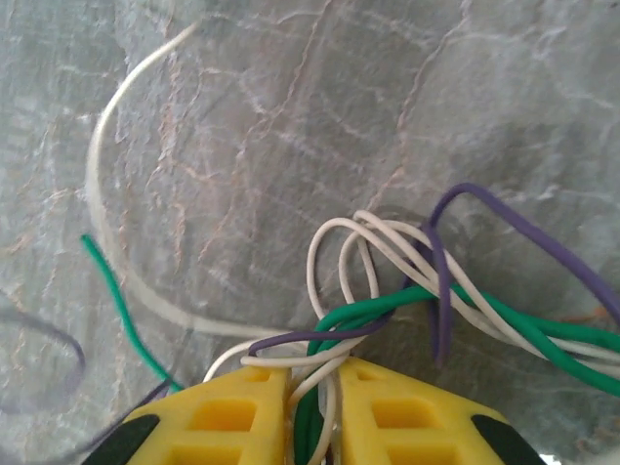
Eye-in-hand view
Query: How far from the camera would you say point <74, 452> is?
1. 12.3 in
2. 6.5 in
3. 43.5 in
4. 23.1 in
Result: 2. 6.5 in
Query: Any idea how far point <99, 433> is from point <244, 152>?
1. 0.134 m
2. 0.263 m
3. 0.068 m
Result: 1. 0.134 m
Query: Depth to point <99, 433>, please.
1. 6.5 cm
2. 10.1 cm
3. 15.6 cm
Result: 3. 15.6 cm
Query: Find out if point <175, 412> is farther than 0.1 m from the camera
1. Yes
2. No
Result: 2. No
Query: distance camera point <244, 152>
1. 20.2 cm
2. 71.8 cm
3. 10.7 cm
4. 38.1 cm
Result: 3. 10.7 cm
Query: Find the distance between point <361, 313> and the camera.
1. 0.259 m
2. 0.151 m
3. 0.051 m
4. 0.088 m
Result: 4. 0.088 m
